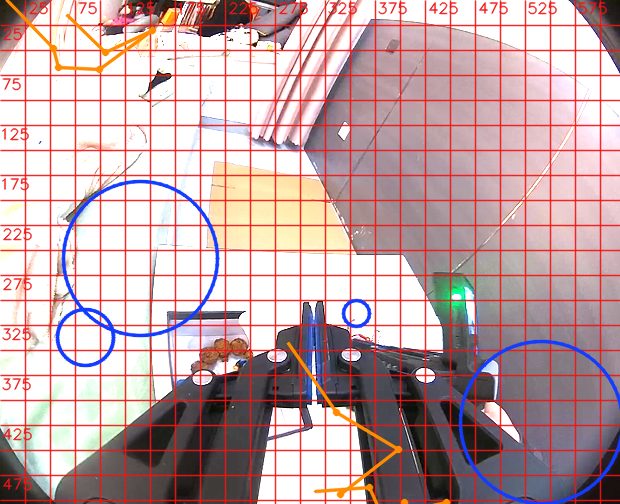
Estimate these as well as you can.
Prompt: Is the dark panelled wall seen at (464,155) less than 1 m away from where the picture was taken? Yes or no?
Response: yes

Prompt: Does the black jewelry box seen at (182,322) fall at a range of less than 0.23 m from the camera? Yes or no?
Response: yes

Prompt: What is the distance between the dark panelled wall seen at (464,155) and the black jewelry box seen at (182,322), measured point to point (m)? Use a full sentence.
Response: The actual distance between the dark panelled wall seen at (464,155) and the black jewelry box seen at (182,322) is close to 0.897 m.

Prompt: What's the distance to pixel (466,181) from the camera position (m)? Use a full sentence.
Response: The picture puts pixel (466,181) at a depth of 0.658 m.

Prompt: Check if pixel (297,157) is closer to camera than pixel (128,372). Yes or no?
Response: no

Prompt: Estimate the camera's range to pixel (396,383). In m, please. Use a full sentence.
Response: From the lens, pixel (396,383) is about 0.071 m away.

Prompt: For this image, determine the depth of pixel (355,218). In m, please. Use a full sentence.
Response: As far as I can tell, pixel (355,218) is 1.189 m from the camera.

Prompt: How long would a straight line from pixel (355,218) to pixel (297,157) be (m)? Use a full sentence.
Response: The vector from pixel (355,218) to pixel (297,157) has a length of 0.753 m.

